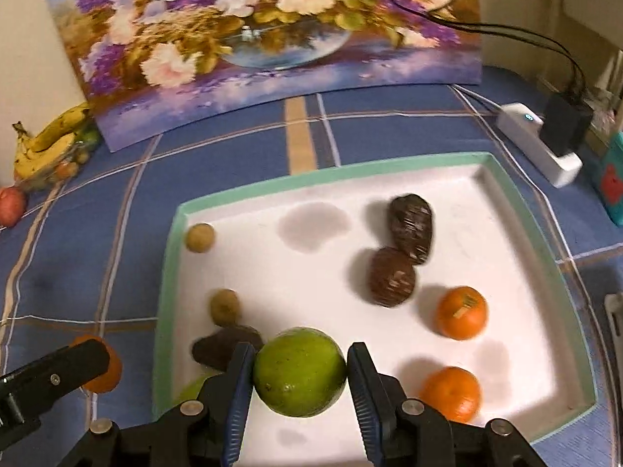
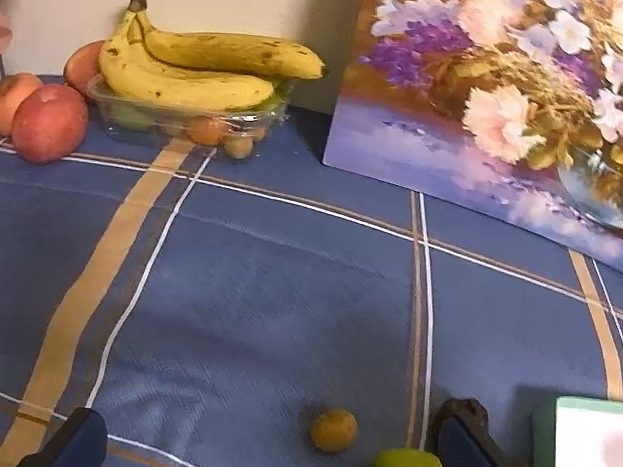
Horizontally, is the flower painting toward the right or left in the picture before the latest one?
left
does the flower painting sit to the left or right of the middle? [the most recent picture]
right
